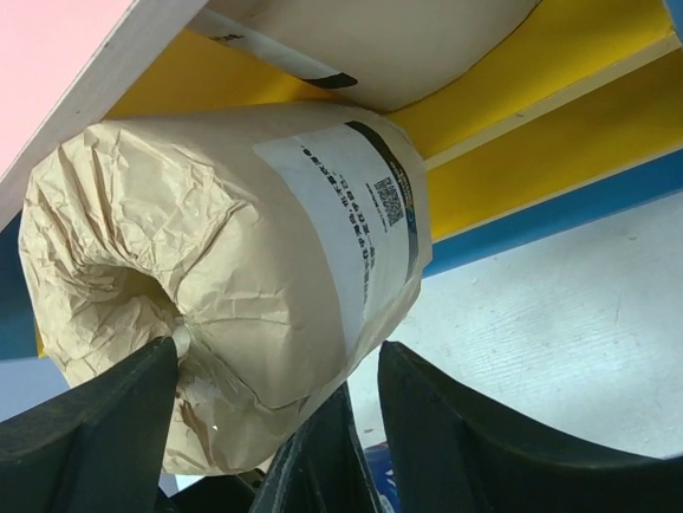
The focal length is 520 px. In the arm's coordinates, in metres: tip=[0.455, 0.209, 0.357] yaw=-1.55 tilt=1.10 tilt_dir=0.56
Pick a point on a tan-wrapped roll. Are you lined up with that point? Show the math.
Tan-wrapped roll: pixel (226, 229)
Going straight down, the gripper lands at: (596, 306)
Gap right in the image ≈ 0.022 m, ignoring height (the point only appears left of the landing spot because of the viewpoint)
Gap up in the image ≈ 0.029 m
Image right, in the arm's axes = (cos(yaw), sin(yaw)) = (cos(-1.55), sin(-1.55)) = (0.021, -1.000)
Image up, in the arm's axes = (-sin(yaw), cos(yaw)) = (1.000, 0.021)
Move = gap right × image right + gap up × image up = 0.022 × (0.021, -1.000) + 0.029 × (1.000, 0.021) = (0.029, -0.021) m
Goal = tip + move = (0.455, 0.209) + (0.029, -0.021) = (0.484, 0.188) m
Distance to move = √(0.029² + (-0.021)²) = 0.036 m
Lined up (within 0.02 m)? 0.036 ≥ 0.02, so no
